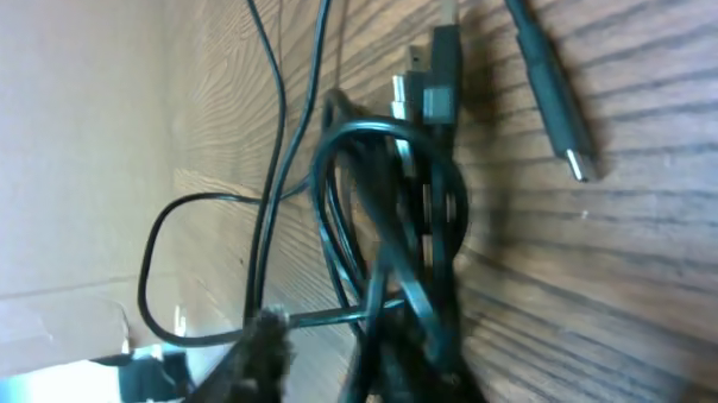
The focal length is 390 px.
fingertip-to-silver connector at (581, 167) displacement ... Right by 5.8 cm / up by 3.8 cm / forward by 1.2 cm
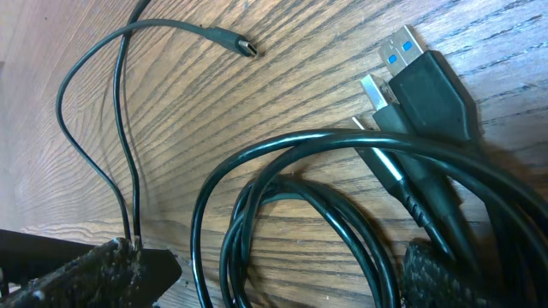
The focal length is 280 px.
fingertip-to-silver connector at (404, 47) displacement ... Right by 4.6 cm / up by 6.5 cm / forward by 3.0 cm
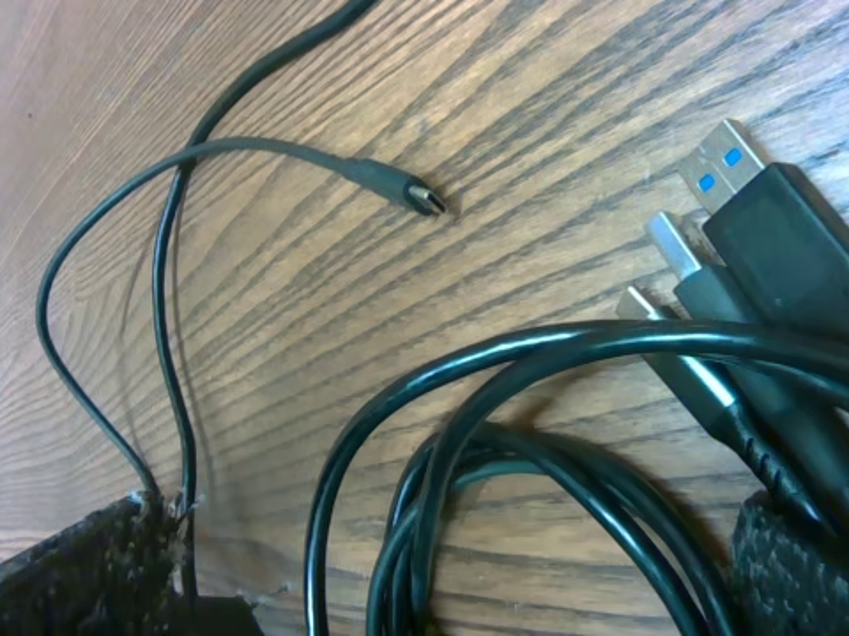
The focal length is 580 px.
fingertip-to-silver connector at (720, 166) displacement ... Right by 4.7 cm / up by 5.3 cm / forward by 3.4 cm
